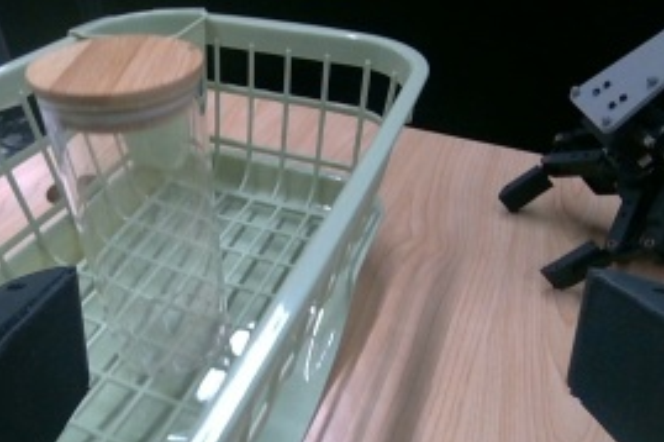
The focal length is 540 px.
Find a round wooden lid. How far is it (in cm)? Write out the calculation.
Location: (129, 72)
Opposite edges: (29, 82), (201, 65)
Size in pixels = sqrt((201 - 29)^2 + (82 - 65)^2) = 173 px
Physical size ≈ 6.2 cm
Distance from the camera = focal length * physical size / size in pixels = 540 * 6.2 / 173 = 19.4 cm
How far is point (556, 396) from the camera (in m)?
0.313
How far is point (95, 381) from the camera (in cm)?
29.9
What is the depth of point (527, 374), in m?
0.326
